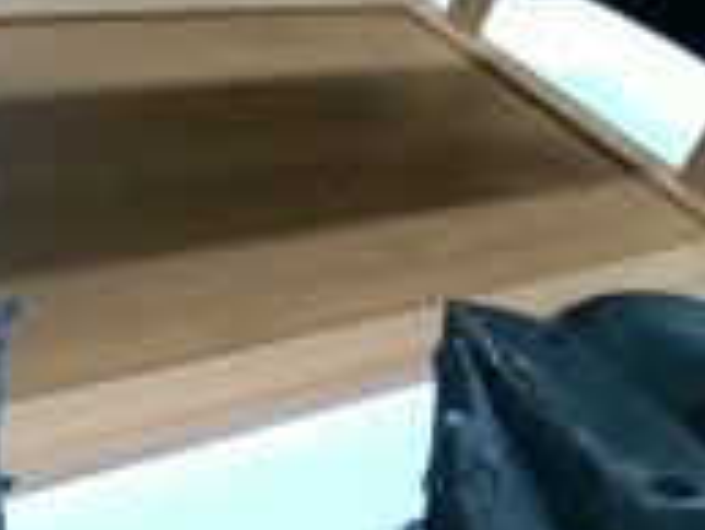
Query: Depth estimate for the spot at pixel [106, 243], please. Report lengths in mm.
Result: 337
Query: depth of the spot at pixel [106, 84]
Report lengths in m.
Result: 0.42
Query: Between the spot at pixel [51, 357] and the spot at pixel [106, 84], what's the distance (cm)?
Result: 16
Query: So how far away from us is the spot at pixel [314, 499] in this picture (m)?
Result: 0.29
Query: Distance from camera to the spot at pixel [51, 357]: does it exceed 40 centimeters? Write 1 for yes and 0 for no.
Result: 0
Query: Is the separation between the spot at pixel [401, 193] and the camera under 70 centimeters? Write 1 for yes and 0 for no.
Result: 1
